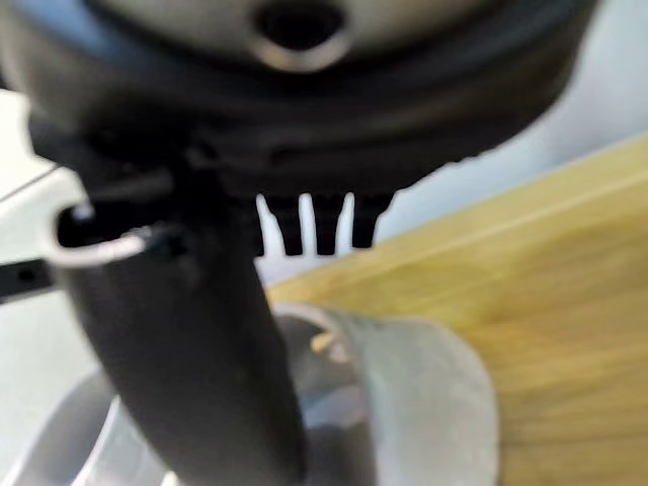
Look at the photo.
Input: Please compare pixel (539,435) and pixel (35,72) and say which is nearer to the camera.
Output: pixel (35,72)
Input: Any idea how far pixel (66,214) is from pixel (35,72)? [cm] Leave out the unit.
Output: 2.1
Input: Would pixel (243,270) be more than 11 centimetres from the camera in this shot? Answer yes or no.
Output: no
